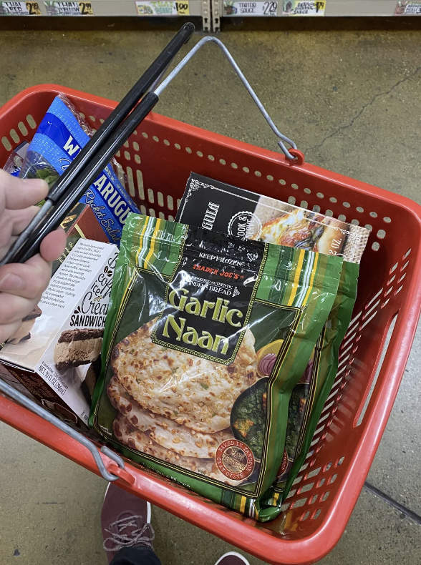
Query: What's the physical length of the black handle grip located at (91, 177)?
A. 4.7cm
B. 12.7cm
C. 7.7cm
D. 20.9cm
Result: B.
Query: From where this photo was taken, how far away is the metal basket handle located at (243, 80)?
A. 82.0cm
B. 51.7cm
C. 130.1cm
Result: B.
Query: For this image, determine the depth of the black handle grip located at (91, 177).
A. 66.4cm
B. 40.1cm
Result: B.
